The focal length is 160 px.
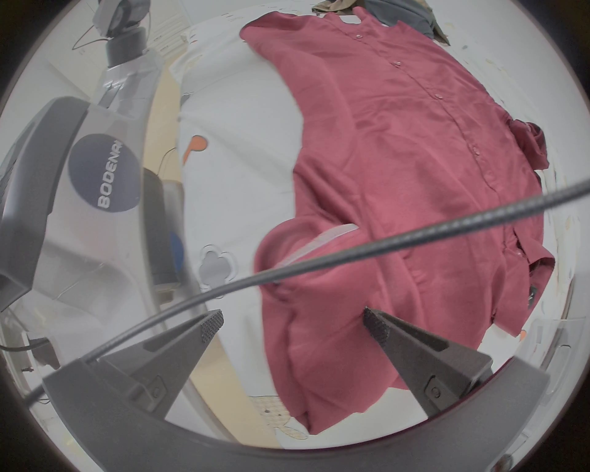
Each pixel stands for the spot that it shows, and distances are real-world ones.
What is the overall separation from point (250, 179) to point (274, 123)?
67 mm

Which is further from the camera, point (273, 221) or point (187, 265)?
point (187, 265)

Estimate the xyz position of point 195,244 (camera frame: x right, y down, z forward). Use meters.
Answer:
(-0.094, 0.008, 0.136)

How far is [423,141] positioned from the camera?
0.118 m

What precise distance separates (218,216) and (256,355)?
0.127 metres

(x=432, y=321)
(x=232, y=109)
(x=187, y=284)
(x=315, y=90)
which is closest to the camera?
(x=432, y=321)

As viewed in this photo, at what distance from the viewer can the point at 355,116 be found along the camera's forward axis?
13.0 cm

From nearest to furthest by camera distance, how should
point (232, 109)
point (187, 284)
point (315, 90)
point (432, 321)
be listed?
point (432, 321) → point (315, 90) → point (232, 109) → point (187, 284)

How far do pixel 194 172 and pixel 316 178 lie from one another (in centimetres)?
13.1

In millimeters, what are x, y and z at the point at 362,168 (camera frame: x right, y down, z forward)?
(51, -52, 110)

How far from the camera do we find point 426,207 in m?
0.100

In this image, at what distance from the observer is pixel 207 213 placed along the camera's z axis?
0.135m

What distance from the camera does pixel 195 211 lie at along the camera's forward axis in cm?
13.9

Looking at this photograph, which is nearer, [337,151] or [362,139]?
[337,151]

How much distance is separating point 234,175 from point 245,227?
5.1cm

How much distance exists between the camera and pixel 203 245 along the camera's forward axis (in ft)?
0.438

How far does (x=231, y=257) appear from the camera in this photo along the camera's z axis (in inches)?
4.99

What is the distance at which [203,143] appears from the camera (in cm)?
14.6

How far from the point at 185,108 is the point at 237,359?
1.067 ft

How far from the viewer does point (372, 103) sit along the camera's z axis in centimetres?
13.1

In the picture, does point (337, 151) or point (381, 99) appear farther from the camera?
point (381, 99)

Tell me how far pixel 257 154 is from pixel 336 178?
0.081 metres

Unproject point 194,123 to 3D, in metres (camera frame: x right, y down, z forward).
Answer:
(-0.128, -0.144, 0.156)
